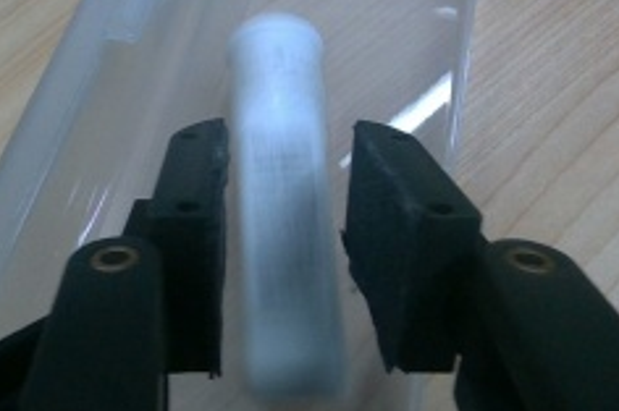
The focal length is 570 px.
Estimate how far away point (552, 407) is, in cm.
5.1
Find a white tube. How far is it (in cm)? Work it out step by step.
Position in the image: (287, 87)
Edge pixels: (272, 14), (297, 395)
Size in the image = sqrt((297 - 272)^2 + (395 - 14)^2) = 382 px
Real size: about 7.7 cm
Distance from the camera = focal length * real size / size in the image = 570 * 7.7 / 382 = 11.5 cm
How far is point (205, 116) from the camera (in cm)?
16.9
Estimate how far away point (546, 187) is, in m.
0.136
